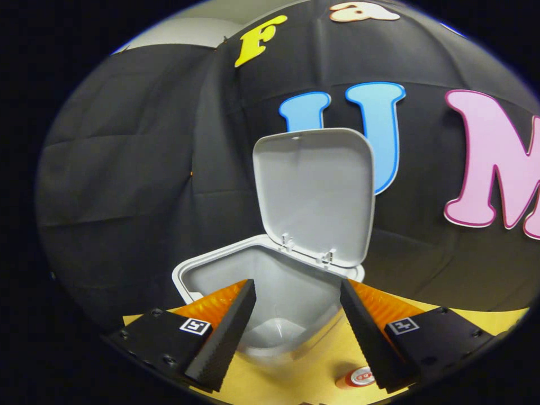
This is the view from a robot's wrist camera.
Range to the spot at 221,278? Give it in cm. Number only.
29.0
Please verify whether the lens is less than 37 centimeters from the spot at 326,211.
Yep
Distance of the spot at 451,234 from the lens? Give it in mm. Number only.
226
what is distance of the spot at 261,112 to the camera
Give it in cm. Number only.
51.5
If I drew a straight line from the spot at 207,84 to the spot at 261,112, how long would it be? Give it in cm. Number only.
25.3
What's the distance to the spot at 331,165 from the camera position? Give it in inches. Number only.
8.1
